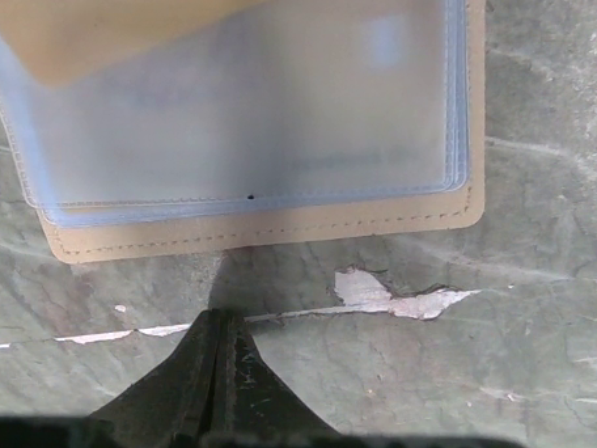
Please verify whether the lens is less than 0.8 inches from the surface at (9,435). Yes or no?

no

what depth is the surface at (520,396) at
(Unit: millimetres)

150 millimetres

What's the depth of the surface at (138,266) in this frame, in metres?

0.145 metres

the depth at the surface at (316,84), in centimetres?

11.8 centimetres

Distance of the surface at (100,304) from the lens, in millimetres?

152 millimetres

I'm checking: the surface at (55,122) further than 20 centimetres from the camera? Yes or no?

no

